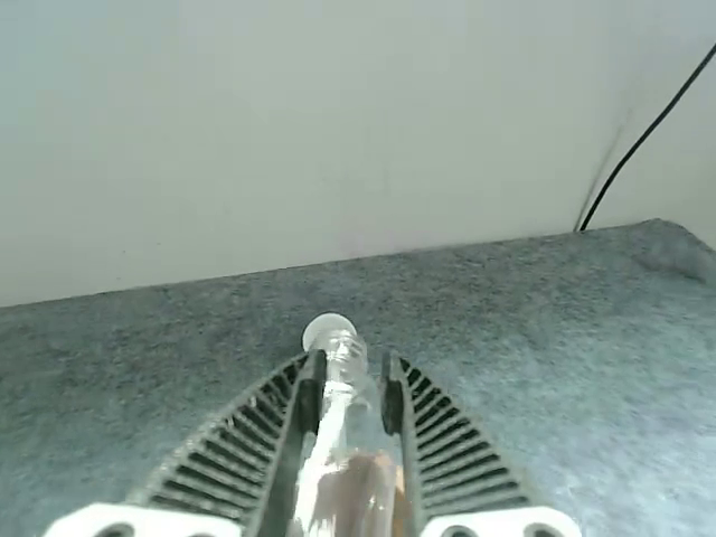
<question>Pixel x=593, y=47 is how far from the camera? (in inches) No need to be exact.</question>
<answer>Roughly 12 inches.</answer>
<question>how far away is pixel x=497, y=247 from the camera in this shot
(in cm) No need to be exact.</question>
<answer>Roughly 35 centimeters.</answer>
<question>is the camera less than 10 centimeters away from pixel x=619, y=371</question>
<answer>No.</answer>
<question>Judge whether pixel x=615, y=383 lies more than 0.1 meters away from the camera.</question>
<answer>Yes.</answer>
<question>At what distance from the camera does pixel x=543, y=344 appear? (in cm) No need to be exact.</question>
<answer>Roughly 27 centimeters.</answer>
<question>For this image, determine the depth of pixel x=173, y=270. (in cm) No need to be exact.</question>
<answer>Roughly 29 centimeters.</answer>
